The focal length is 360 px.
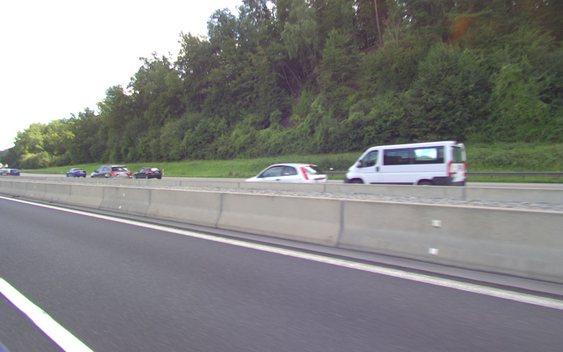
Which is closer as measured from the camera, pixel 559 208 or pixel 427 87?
pixel 559 208

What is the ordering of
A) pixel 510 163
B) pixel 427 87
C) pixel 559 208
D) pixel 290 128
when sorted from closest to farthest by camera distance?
pixel 559 208 → pixel 510 163 → pixel 427 87 → pixel 290 128

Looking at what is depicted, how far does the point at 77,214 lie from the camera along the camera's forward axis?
12.0 metres

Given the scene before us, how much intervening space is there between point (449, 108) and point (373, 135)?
361 inches

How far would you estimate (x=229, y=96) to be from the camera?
77.5 m

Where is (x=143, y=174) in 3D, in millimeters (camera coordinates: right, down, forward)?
(-9835, -108, 25415)

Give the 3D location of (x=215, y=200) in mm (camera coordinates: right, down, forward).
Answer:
(-1677, 596, 9124)

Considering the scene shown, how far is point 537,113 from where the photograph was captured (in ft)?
121

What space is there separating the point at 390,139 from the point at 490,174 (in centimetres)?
3492

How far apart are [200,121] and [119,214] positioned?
65.8 m

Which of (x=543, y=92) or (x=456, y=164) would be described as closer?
(x=456, y=164)

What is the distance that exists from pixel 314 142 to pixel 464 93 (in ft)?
66.9

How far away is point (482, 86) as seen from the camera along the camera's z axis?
138 feet

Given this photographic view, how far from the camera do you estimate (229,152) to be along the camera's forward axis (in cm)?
6401

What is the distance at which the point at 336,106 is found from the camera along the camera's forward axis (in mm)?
60008

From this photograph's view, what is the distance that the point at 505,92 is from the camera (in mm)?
38849

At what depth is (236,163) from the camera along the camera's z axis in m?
57.5

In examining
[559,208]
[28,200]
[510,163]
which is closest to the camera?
[559,208]

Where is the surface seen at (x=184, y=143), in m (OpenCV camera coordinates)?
(-19.83, -6.48, 72.67)

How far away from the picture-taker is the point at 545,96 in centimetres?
3757

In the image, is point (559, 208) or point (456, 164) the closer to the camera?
point (559, 208)

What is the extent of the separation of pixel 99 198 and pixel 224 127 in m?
56.9

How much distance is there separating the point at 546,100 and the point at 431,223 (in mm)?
43147
